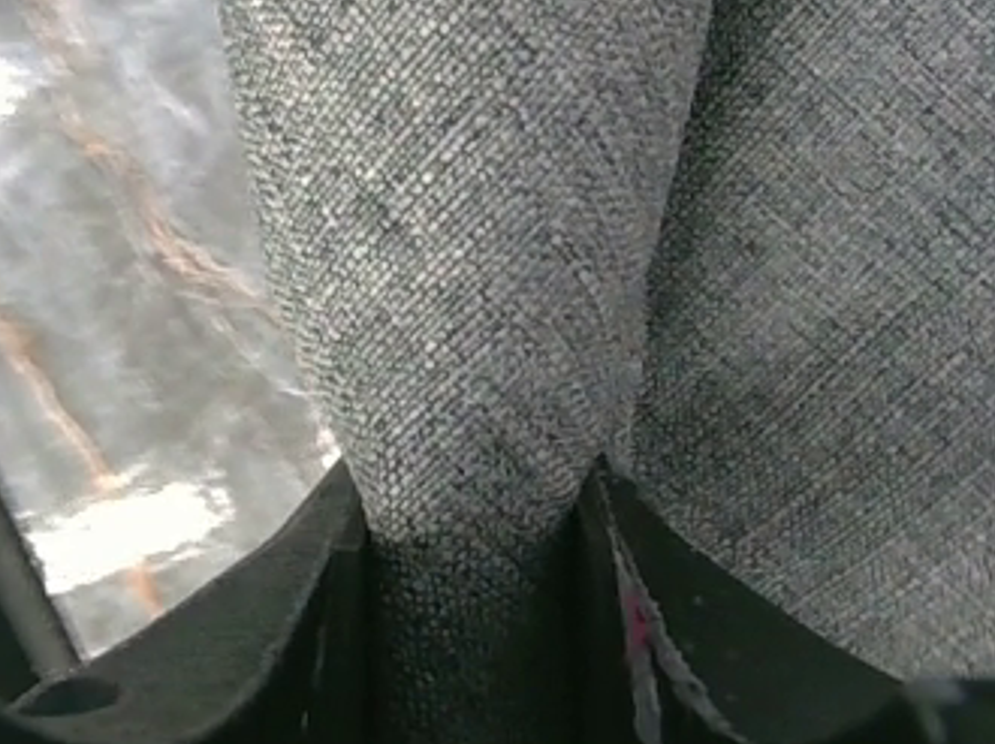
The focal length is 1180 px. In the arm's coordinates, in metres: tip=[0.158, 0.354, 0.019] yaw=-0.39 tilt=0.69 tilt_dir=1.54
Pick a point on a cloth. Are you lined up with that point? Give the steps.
Cloth: pixel (845, 49)
Spot straight below the gripper: (496, 453)
Error right in the picture ≈ 0.041 m
Error up in the picture ≈ 0.053 m
Picture right, in the arm's axes = (cos(yaw), sin(yaw)) = (cos(-0.39), sin(-0.39)) = (0.925, -0.380)
Picture up, in the arm's axes = (-sin(yaw), cos(yaw)) = (0.380, 0.925)
Move = error right * picture right + error up * picture up = 0.041 * (0.925, -0.380) + 0.053 * (0.380, 0.925) = (0.058, 0.033) m
Goal = tip + move = (0.158, 0.354) + (0.058, 0.033) = (0.216, 0.387) m
Length of the move = sqrt(0.058^2 + 0.033^2) = 0.067 m
Lined up (within 0.02 m)? 0.067 >= 0.02, so no
